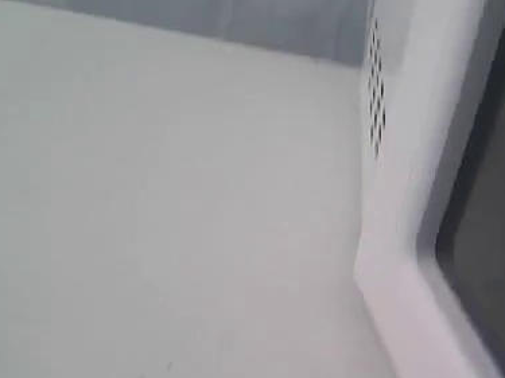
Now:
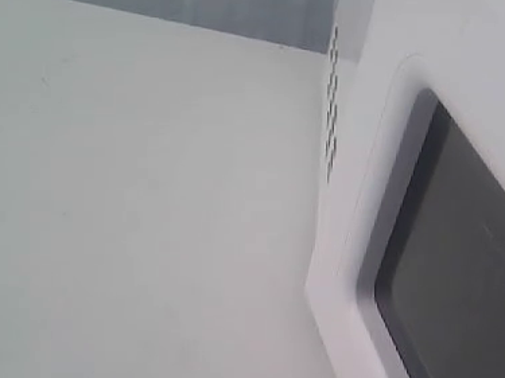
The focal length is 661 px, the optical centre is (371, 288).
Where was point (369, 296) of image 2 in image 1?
[429, 256]
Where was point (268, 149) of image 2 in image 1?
[308, 146]
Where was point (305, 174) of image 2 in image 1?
[346, 168]
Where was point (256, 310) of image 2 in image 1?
[301, 287]
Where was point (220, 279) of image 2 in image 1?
[262, 257]
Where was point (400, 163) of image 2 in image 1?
[470, 89]
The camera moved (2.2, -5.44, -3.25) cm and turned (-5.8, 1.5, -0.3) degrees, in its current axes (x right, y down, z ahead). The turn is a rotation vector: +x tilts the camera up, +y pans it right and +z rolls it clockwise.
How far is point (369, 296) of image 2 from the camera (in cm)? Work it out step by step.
Same point in image 1: (429, 256)
Lens distortion: small
Corrected for the turn = (429, 256) rotated by (5.8, -1.5, 0.3) degrees = (412, 189)
Shift in y = 189 - 296 = -107 px
Pixels from centre = 189 - 288 = -99 px
Depth = (focal length · move down - pixels from centre · move ahead) / shift = (661 · (-5.44) - (-99) · (-3.25)) / (-107) = (-3595.84 - 321.75) / (-107) = -3917.59 / (-107) = 36.6 cm
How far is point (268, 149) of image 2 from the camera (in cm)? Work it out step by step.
Same point in image 1: (308, 146)
Lens distortion: small
Corrected for the turn = (308, 146) rotated by (5.8, -1.5, 0.3) degrees = (289, 73)
Shift in y = 73 - 149 = -76 px
Pixels from centre = 73 - 288 = -215 px
Depth = (focal length · move down - pixels from centre · move ahead) / shift = (661 · (-5.44) - (-215) · (-3.25)) / (-76) = (-3595.84 - 698.75) / (-76) = -4294.59 / (-76) = 56.5 cm
